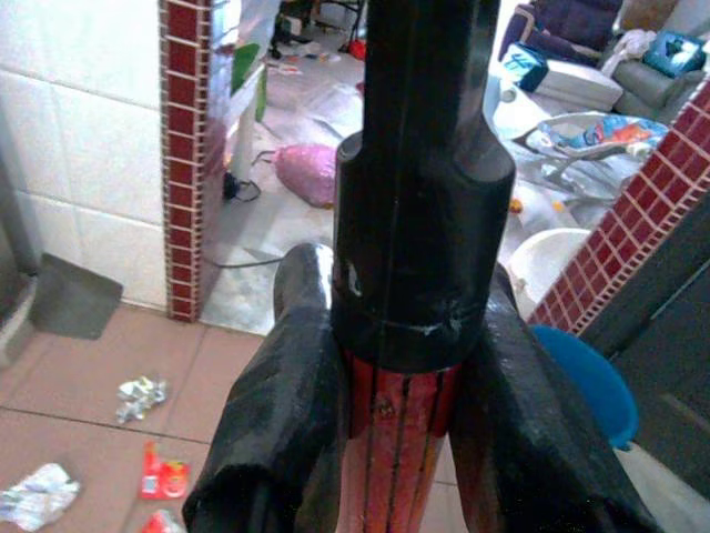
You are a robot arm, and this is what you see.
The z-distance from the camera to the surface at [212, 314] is 1076 mm.
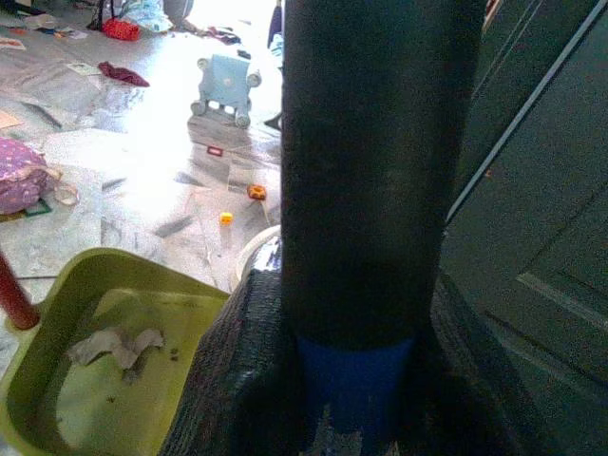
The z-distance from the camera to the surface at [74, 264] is 498 mm.
